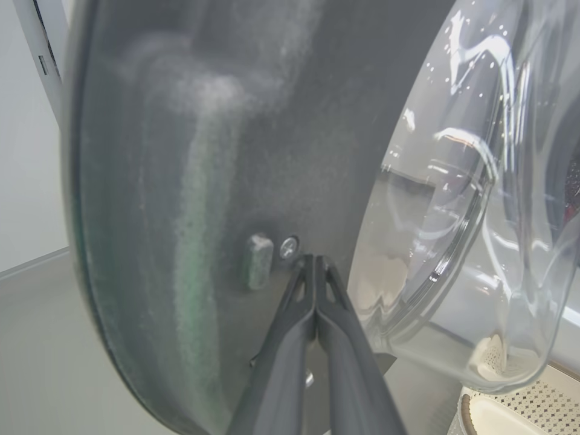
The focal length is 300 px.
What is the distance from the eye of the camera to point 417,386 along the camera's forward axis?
52.5cm

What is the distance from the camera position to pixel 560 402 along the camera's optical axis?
1.426ft

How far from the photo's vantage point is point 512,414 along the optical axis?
1.544 ft

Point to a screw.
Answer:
(289, 248)

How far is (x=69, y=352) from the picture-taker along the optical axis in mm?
588

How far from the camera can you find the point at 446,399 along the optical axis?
1.641 feet

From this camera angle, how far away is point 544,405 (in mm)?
449

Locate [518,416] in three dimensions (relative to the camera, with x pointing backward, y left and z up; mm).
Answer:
(-467, -406, -355)

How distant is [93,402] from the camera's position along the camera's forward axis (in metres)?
0.506

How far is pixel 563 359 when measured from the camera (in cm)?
43.2
